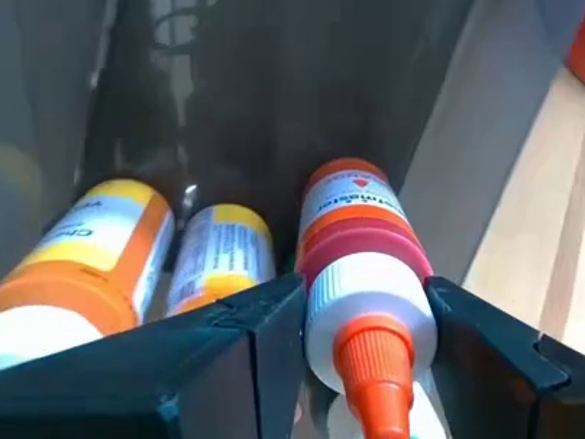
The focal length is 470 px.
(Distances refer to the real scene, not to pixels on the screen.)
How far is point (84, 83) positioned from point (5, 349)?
99 millimetres

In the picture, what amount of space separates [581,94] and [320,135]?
11.5 cm

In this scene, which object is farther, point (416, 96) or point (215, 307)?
point (416, 96)

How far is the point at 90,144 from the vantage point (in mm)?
173

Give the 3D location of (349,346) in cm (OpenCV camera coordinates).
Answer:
(1.1, 2.4, 8.9)

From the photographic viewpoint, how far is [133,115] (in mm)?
171

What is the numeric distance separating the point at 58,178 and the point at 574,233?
22.5cm

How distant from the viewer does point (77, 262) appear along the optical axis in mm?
127

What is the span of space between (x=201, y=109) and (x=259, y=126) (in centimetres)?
2.2

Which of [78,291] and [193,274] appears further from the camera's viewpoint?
[193,274]

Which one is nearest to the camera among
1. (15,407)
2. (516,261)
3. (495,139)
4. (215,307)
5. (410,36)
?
(15,407)

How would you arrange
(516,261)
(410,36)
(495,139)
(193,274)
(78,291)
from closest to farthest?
(78,291)
(193,274)
(410,36)
(495,139)
(516,261)

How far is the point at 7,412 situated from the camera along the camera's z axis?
37mm

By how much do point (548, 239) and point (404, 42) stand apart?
0.386 feet

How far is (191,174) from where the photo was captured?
182 mm

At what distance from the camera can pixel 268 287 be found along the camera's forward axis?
0.323 ft

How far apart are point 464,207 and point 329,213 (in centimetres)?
10.2

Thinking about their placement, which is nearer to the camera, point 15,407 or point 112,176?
point 15,407

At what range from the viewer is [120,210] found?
0.515 feet

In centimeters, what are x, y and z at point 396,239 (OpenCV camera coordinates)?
(2.5, 0.5, 11.0)

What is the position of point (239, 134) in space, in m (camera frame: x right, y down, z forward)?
(-0.019, -0.032, 0.178)

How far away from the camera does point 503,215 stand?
208 millimetres

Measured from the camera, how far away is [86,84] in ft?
0.54
